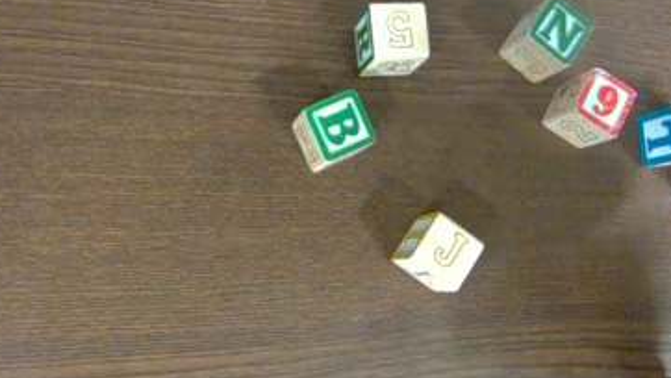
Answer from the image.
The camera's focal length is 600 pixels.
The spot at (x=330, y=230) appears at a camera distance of 0.34 meters.
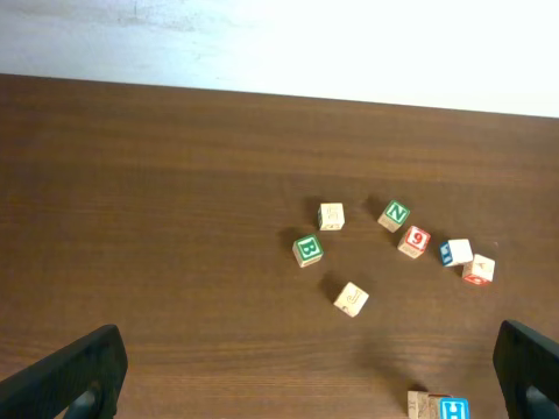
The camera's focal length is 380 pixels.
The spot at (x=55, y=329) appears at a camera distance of 0.47 meters.
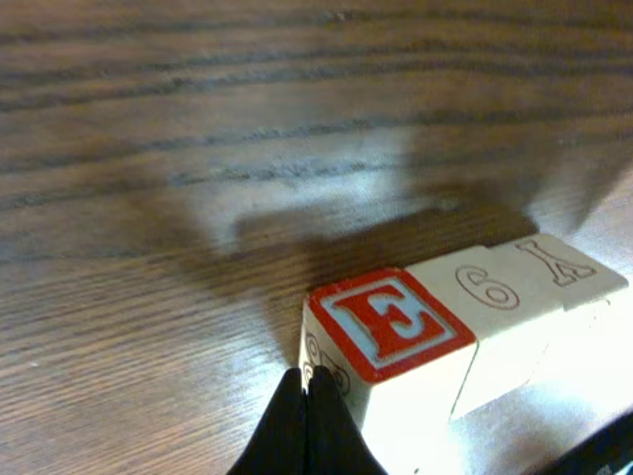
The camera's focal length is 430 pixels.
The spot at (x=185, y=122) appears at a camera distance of 0.07 meters.
